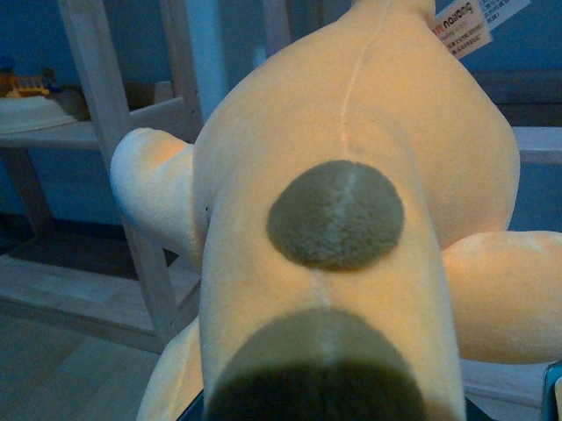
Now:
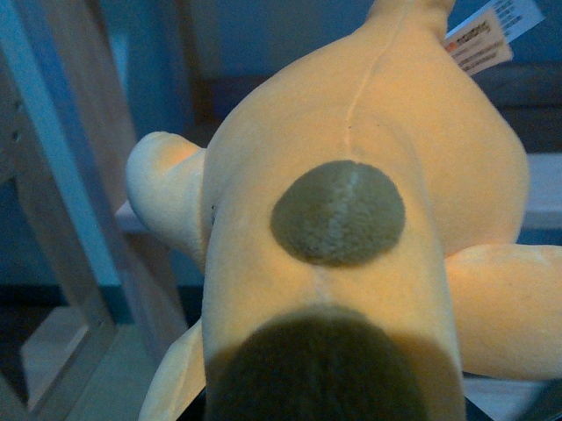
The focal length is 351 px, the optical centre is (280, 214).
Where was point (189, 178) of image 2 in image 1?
moved
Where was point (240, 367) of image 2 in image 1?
on the gripper
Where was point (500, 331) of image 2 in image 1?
moved
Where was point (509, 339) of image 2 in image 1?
moved
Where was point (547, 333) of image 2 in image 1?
moved
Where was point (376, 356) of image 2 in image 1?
on the gripper
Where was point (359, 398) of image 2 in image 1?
on the gripper
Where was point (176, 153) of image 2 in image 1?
moved
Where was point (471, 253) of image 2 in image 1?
moved
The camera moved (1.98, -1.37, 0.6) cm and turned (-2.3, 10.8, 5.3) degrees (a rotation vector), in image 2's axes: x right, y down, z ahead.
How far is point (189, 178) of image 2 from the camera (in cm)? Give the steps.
Match in image 1: it moved, so can't triangulate
Depth ≈ 11.8 cm
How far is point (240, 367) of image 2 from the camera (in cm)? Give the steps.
Match in image 1: it moves with the camera, so can't triangulate
Depth ≈ 6.4 cm
